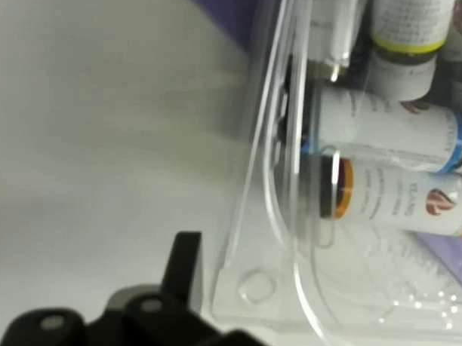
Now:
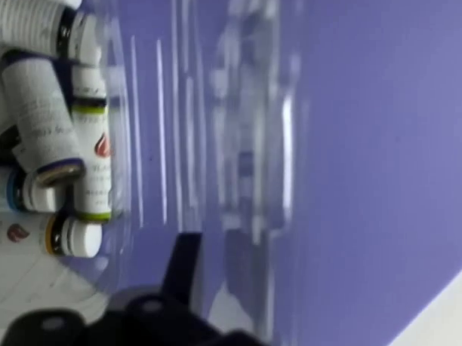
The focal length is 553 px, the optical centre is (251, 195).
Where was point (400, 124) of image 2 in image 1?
out of view
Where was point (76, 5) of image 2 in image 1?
out of view
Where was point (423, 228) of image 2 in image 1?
out of view
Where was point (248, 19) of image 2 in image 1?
out of view
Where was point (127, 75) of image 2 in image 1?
out of view
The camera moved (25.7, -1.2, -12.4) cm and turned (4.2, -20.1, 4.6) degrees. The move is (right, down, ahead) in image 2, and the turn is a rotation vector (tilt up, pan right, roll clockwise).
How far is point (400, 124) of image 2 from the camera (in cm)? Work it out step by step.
In image 1: out of view, so can't triangulate
Estimated depth ≈ 27.6 cm
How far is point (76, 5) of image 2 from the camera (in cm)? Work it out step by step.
In image 1: out of view, so can't triangulate
Estimated depth ≈ 25.7 cm
